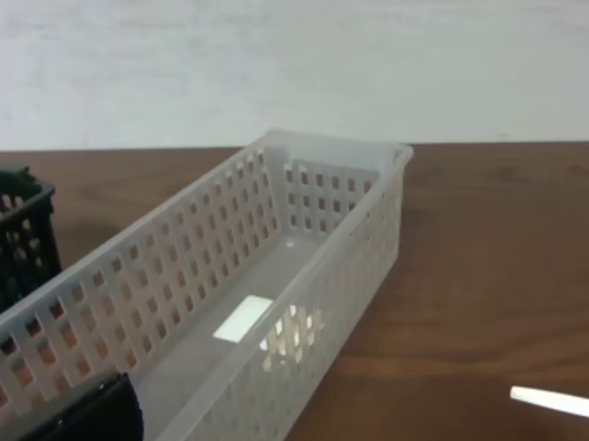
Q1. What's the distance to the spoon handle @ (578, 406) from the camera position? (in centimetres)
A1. 28.2 centimetres

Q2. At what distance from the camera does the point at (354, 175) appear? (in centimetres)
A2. 40.9 centimetres

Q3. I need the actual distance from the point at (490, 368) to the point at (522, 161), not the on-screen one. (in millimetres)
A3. 299 millimetres

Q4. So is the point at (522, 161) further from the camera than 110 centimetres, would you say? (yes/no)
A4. No

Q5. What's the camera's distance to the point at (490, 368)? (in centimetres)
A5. 31.6 centimetres

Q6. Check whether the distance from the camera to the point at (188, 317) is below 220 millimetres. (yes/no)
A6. No

